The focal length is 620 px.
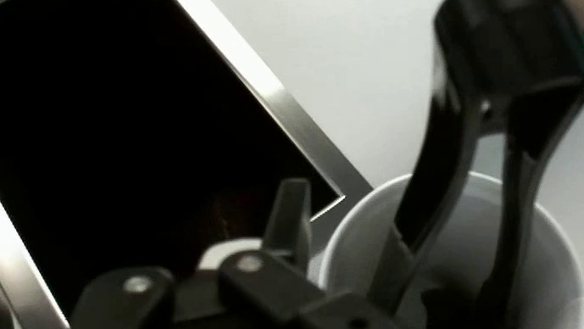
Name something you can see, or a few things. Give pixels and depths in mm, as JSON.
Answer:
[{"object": "cup", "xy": [548, 247], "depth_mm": 209}]

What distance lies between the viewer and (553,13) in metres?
0.095

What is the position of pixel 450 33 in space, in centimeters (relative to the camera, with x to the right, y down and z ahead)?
(2.6, -2.2, 10.0)

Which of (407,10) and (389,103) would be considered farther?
(407,10)

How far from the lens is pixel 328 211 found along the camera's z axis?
1.140 ft

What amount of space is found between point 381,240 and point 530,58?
141 mm

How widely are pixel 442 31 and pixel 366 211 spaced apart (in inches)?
4.74

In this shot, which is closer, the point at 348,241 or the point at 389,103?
the point at 348,241

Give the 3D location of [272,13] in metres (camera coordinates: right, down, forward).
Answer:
(-0.012, -0.101, 0.416)

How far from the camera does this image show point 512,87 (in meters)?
0.093

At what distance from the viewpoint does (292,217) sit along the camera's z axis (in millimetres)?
137

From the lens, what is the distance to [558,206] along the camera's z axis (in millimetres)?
338

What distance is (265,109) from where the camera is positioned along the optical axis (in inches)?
14.96

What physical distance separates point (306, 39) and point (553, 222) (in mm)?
237

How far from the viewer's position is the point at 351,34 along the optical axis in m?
0.403

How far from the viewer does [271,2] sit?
420 millimetres

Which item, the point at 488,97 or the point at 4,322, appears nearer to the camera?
the point at 488,97
